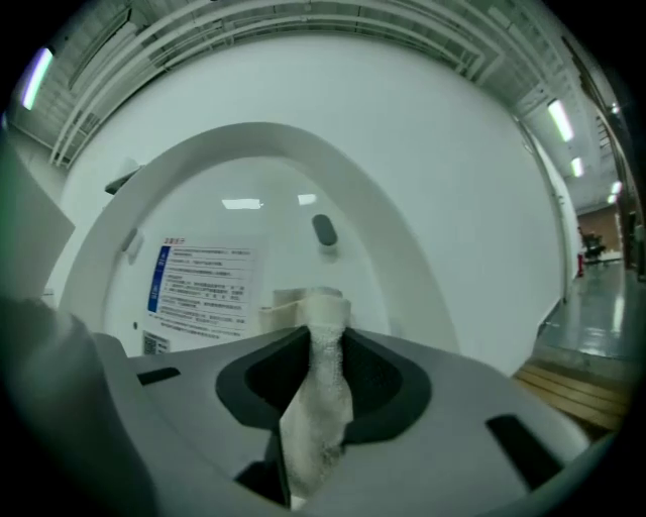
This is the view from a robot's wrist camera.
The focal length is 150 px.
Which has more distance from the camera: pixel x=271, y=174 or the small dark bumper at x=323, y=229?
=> Pixel x=271, y=174.
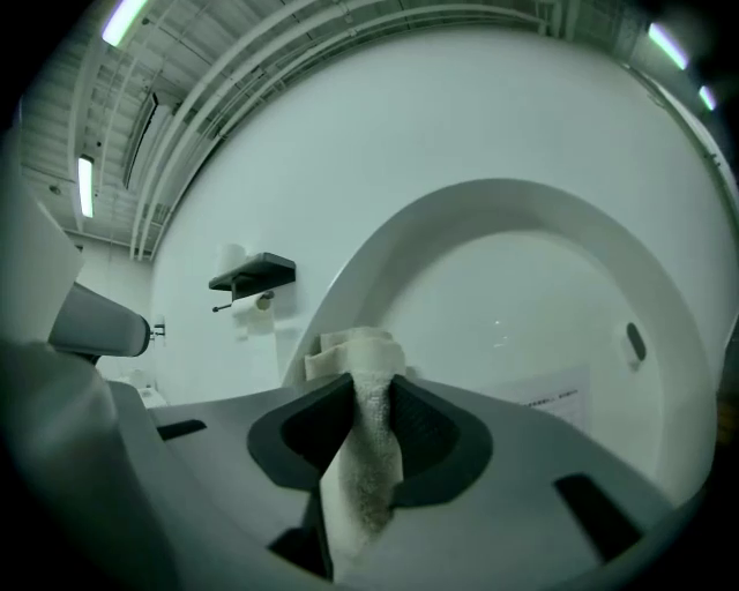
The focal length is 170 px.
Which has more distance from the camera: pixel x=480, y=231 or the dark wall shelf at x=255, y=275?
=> The dark wall shelf at x=255, y=275.
